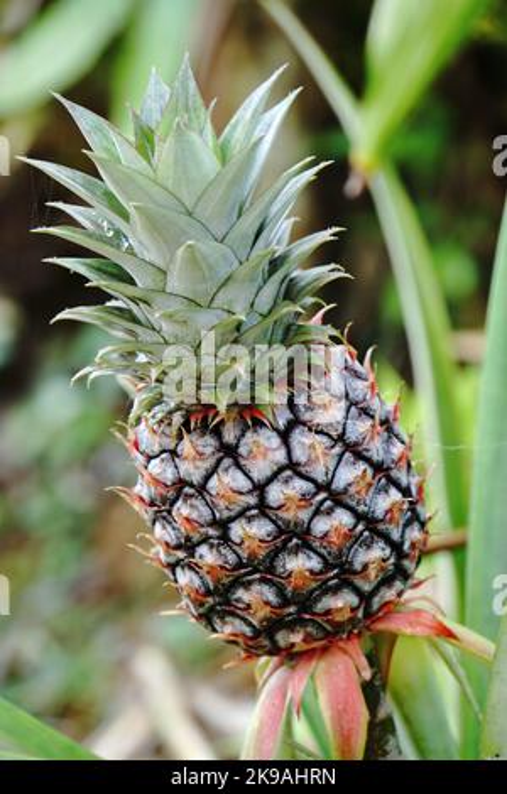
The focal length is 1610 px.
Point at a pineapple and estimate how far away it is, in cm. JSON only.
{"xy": [220, 460], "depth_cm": 66.5}
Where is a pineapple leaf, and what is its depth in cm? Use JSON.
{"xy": [112, 254], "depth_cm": 65.8}
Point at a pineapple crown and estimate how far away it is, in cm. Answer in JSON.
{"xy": [188, 233], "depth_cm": 65.3}
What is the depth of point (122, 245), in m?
0.677
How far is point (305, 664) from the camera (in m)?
0.700
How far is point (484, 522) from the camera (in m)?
0.777
